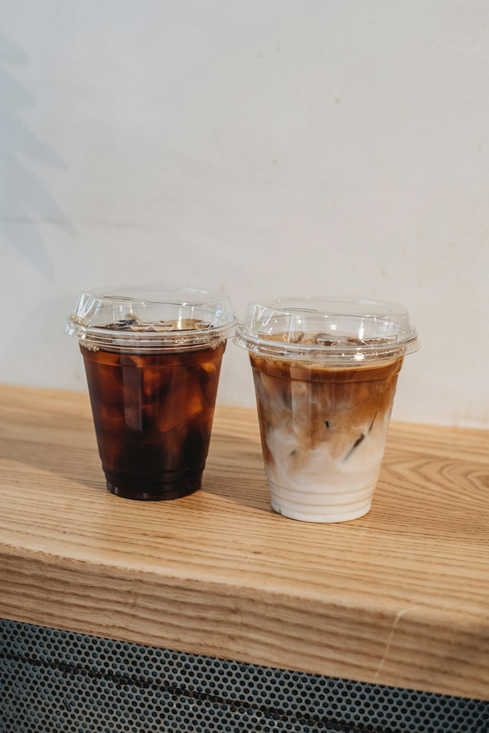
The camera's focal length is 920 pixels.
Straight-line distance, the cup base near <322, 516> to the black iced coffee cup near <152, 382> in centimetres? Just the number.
12.2
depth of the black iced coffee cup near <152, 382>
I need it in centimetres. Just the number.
51.7
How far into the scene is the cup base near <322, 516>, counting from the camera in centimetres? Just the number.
51.8
